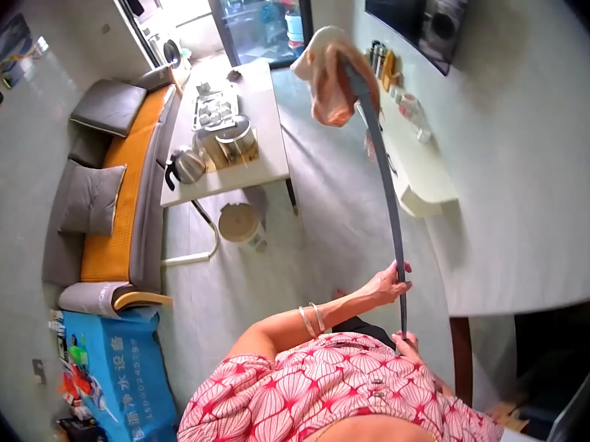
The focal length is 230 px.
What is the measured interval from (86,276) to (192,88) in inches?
54.51

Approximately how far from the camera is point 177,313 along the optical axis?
123.1cm

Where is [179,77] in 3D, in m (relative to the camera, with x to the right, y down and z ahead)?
(-1.418, -1.781, 2.123)

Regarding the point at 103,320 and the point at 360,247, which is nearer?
the point at 103,320

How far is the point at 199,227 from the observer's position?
58.00 inches

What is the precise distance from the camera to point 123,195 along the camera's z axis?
45.59 inches

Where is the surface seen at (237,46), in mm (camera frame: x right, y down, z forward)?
(-653, -2024, 1990)

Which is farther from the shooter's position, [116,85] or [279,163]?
[116,85]

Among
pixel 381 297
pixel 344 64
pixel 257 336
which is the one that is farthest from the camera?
pixel 381 297

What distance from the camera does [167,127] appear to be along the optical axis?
1.496 metres

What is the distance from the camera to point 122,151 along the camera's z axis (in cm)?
130.8

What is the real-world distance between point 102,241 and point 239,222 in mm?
907

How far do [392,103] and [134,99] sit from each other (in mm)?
2128

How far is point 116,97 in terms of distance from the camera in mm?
1487

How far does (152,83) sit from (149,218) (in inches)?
52.16

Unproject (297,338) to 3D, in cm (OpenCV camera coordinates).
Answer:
(0.5, 19.8, 34.9)

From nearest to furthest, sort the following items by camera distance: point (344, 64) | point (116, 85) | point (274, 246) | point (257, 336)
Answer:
point (344, 64)
point (257, 336)
point (274, 246)
point (116, 85)

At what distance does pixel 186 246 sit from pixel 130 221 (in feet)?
1.447

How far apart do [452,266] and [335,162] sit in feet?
3.261

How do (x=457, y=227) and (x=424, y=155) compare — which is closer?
(x=457, y=227)

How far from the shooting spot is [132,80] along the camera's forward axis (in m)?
1.482

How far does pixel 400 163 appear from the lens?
1075mm

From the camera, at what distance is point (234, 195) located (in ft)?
5.017
